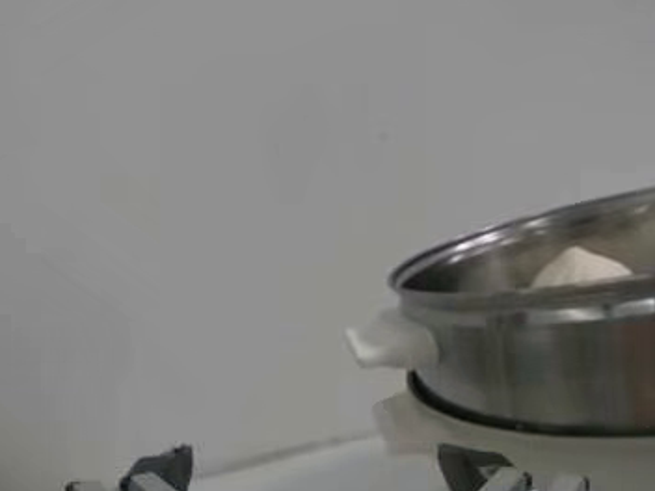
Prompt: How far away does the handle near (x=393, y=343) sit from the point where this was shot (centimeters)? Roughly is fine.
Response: around 36cm

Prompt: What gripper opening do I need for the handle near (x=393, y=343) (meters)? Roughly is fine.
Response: around 0.04m

